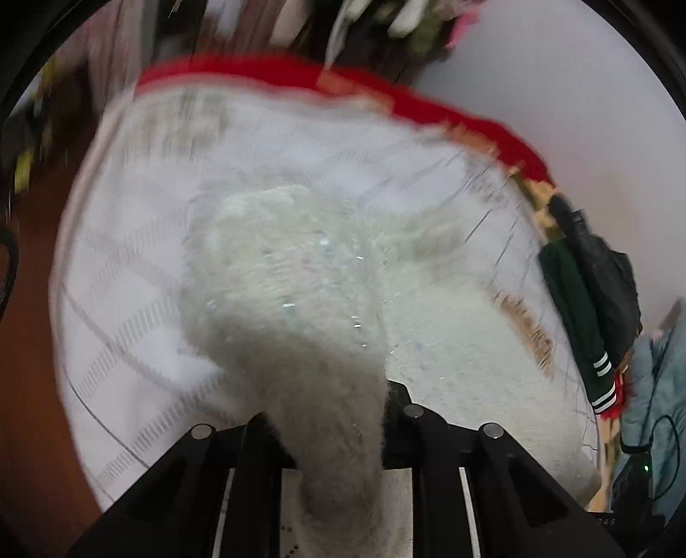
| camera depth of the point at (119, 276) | 0.134 meters |
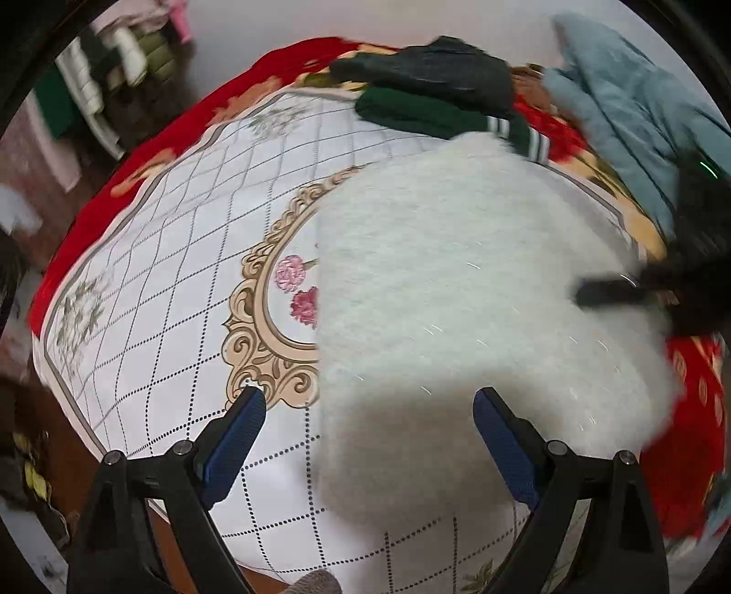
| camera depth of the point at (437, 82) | 0.342 meters |
